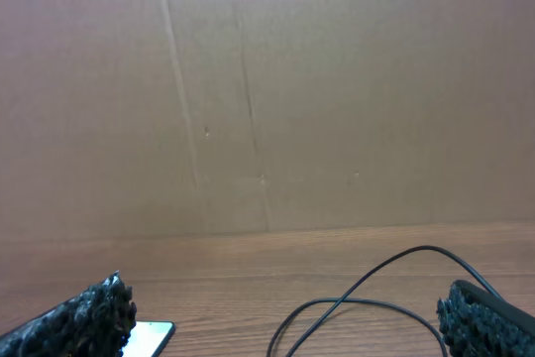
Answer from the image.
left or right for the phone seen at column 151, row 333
left
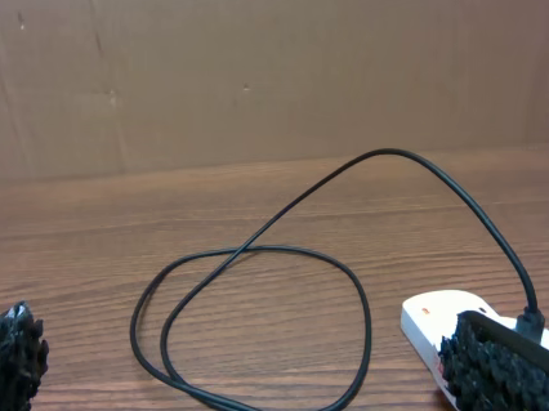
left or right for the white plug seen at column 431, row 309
right
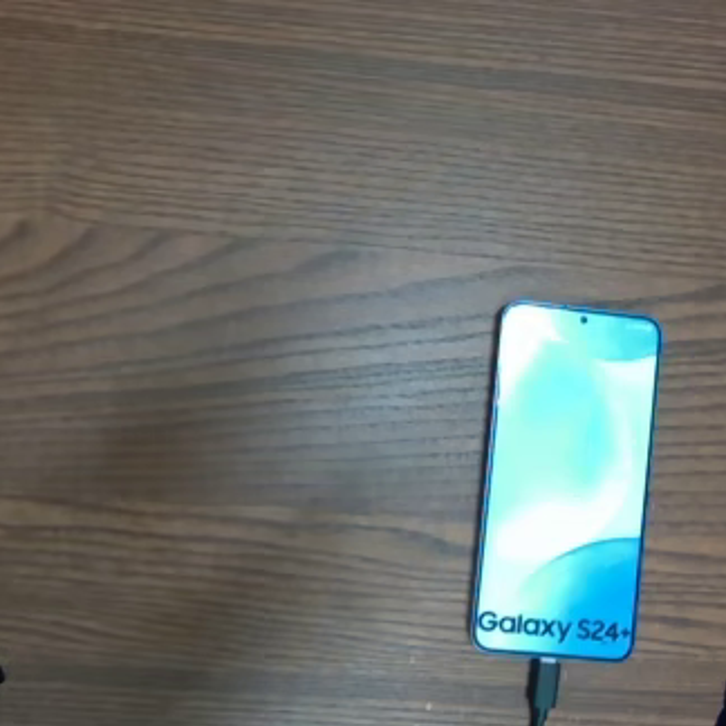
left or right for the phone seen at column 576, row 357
right
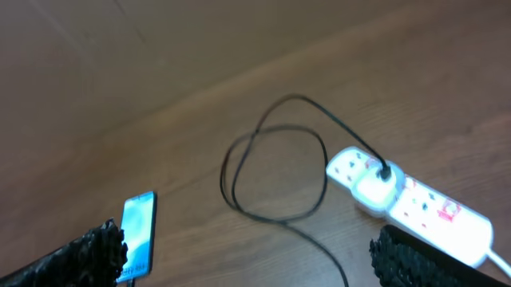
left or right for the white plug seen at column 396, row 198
right
